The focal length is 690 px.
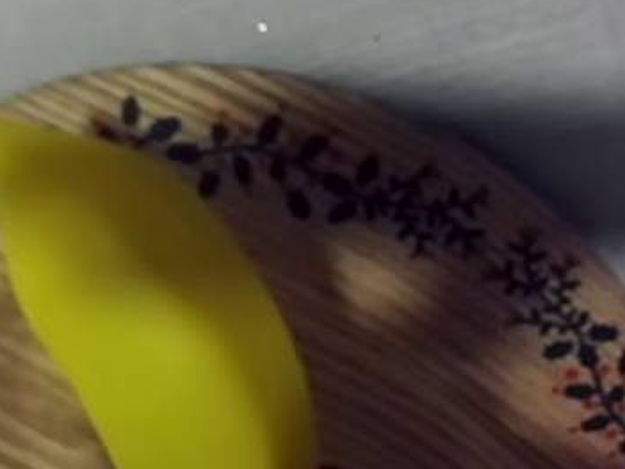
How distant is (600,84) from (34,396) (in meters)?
0.190

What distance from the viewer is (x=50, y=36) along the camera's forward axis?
0.183 metres

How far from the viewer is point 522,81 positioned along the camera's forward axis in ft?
0.541

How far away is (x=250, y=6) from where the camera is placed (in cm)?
17.2

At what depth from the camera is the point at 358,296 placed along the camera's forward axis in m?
0.173

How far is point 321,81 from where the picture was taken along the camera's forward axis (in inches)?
6.47

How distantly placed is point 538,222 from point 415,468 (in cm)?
7.6

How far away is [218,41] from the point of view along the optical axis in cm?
17.6

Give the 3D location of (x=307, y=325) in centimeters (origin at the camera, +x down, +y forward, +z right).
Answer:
(2.3, 17.8, -0.1)

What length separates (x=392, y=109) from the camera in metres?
0.172

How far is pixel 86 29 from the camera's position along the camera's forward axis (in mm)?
181

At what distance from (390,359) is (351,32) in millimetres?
83

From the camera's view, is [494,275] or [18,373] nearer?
[494,275]

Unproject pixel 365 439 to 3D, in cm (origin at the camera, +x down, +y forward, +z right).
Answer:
(5.6, 18.4, 1.6)

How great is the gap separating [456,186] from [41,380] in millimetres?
138

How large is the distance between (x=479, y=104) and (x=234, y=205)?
0.221 ft

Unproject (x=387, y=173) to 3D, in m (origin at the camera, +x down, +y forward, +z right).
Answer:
(-0.014, 0.163, 0.018)

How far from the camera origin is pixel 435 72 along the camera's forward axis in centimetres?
16.9

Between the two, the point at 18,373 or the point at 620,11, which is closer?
the point at 620,11

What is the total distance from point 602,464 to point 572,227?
0.220 feet
